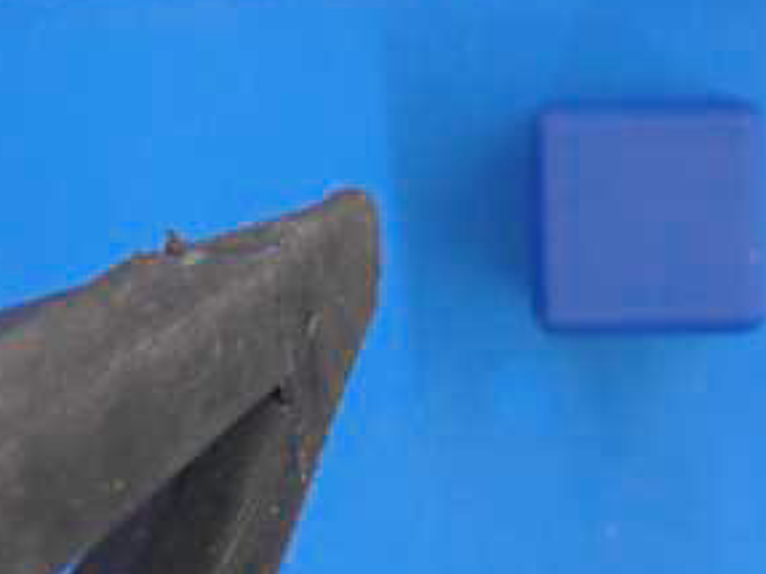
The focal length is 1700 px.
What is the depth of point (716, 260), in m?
0.292
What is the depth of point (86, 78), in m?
0.327
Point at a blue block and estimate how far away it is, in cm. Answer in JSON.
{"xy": [652, 220], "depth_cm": 29.1}
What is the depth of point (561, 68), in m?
0.329
